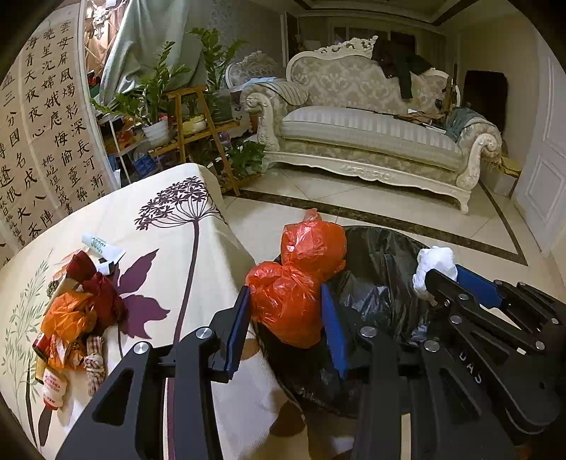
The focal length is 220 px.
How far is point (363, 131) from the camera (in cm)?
116.2
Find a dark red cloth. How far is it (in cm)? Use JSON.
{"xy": [109, 304], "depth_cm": 12.8}
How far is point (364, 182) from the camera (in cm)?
147.5
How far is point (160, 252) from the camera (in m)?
0.20
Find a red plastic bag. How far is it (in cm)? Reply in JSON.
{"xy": [283, 296], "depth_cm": 10.8}
